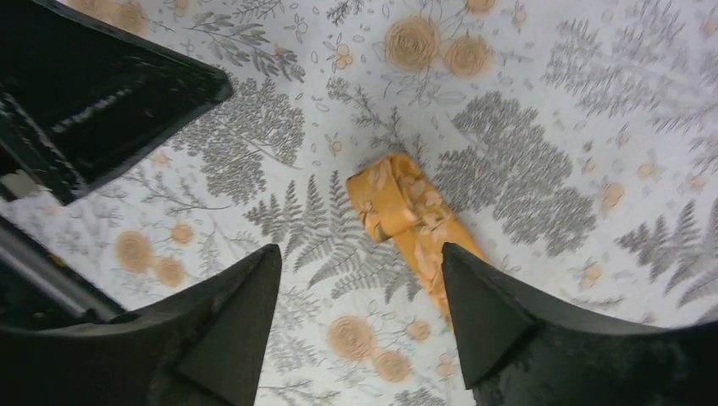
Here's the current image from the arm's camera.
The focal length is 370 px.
Input: As seen in the photo, which lies farther from the camera: pixel (x=42, y=210) or pixel (x=628, y=209)? Answer in a sentence.
Output: Ranking pixel (x=42, y=210) and pixel (x=628, y=209) by depth, the farther comes out as pixel (x=42, y=210).
Input: Who's closer to the camera, pixel (x=480, y=81) or pixel (x=204, y=144)? Answer in a sentence.
Output: Between pixel (x=480, y=81) and pixel (x=204, y=144), the lens is nearest to pixel (x=480, y=81).
Input: Length of the straight line joining pixel (x=42, y=210) and pixel (x=419, y=364)? Answer in a sentence.
Output: The vector from pixel (x=42, y=210) to pixel (x=419, y=364) has a length of 37.9 centimeters.
Input: From the viewpoint of this shot, is pixel (x=405, y=42) under 16 centimeters away?
Output: no
Input: distance camera pixel (x=419, y=364)
Answer in a sentence.
Output: Pixel (x=419, y=364) sits 29.9 centimeters from the camera.
Input: How far is it from pixel (x=204, y=144) over to pixel (x=628, y=209)? Answer in a sentence.
Output: Measured in 3D, the distance from pixel (x=204, y=144) to pixel (x=628, y=209) is 33.0 centimeters.
Input: How far does the camera sit from pixel (x=373, y=121)? Answer in a sentence.
Output: In this image, the depth of pixel (x=373, y=121) is roughly 28.0 centimeters.
